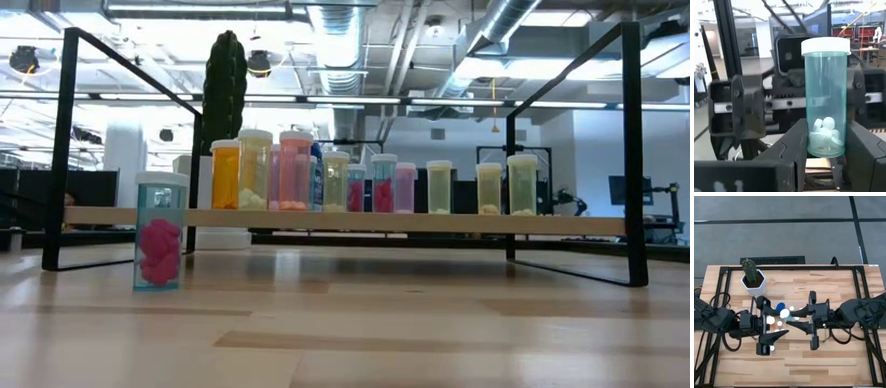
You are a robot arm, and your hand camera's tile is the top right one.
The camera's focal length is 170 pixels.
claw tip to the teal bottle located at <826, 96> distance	2.4cm
